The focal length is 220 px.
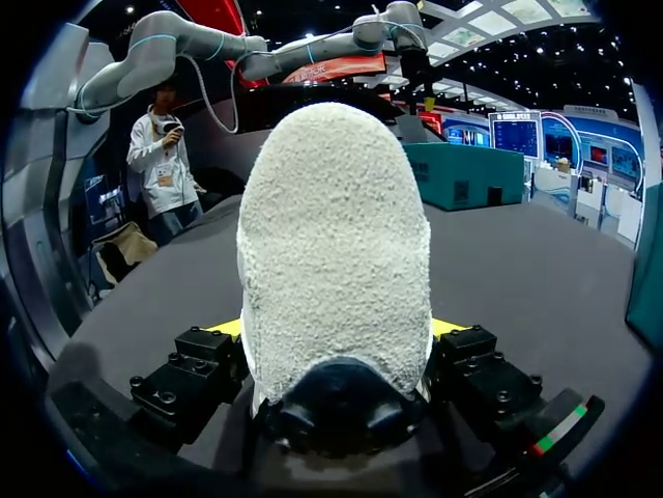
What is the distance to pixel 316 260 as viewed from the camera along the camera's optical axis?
0.060 meters

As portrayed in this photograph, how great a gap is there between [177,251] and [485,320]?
45.8cm

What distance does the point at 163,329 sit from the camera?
148 millimetres

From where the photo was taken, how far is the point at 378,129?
0.064m

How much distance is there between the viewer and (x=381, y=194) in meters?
0.063

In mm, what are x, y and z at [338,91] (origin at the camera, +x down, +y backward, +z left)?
(-1792, -2261, -23)

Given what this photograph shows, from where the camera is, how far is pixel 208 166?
2.265 m

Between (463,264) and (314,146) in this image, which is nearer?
(314,146)

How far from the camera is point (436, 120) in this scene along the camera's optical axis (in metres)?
5.562

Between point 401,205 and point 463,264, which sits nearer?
point 401,205

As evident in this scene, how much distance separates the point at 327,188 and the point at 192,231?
510 mm

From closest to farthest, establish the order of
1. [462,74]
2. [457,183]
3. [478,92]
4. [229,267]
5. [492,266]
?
[492,266]
[229,267]
[457,183]
[462,74]
[478,92]

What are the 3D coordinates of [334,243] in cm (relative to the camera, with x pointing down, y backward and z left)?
(0.1, -6.0, 0.1)

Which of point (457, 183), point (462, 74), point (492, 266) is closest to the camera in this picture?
point (492, 266)

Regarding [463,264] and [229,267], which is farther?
[229,267]

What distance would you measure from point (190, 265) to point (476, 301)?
1.194 ft

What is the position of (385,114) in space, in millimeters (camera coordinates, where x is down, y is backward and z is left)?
(-1578, -2438, -631)

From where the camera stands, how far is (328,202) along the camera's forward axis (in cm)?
6.1

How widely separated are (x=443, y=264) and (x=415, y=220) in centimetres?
19.2

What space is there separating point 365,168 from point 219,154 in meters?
2.790

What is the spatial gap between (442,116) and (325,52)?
22.449ft

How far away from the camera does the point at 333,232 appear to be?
0.061 m

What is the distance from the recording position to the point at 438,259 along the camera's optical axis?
0.238 metres
